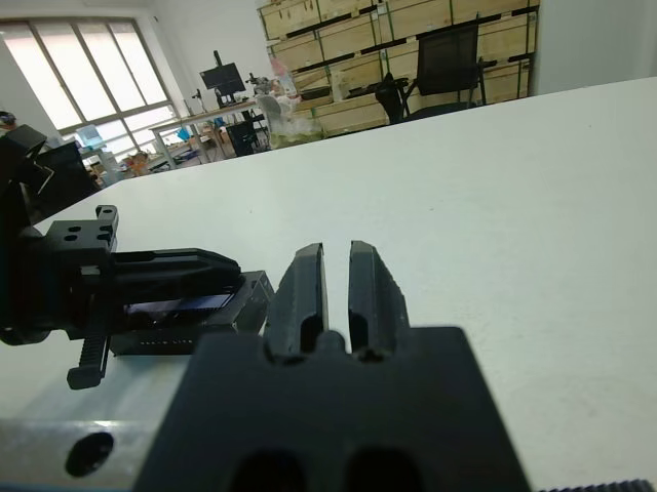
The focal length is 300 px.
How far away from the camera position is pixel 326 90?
2.534m

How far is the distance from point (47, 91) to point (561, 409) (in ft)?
15.813

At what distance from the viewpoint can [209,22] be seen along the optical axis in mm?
3492

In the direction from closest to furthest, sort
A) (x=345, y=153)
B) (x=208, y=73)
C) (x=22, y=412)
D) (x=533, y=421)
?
(x=533, y=421)
(x=22, y=412)
(x=345, y=153)
(x=208, y=73)

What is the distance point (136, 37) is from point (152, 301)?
18.405 feet

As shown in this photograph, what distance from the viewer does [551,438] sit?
113mm

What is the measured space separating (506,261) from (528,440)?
0.389 feet

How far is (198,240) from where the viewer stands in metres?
0.366

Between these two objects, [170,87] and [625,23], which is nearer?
[625,23]

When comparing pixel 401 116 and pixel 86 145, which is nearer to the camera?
pixel 401 116

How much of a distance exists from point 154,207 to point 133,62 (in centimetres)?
498.2

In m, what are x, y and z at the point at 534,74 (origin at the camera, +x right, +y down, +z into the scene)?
(1.338, -1.297, 2.063)

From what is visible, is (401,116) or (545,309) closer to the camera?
(545,309)

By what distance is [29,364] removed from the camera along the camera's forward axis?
234mm

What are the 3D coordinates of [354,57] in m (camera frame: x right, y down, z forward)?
(0.120, -1.589, 2.348)

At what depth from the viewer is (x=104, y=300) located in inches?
7.26

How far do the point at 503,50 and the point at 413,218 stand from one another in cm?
250.3

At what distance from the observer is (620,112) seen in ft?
1.313

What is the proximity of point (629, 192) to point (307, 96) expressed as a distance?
2789 millimetres

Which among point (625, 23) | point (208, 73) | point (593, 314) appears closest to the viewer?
point (593, 314)

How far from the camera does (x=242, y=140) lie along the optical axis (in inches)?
133.50

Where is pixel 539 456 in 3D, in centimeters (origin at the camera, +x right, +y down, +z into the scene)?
(7.2, 7.0, 10.9)

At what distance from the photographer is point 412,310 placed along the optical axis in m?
0.185
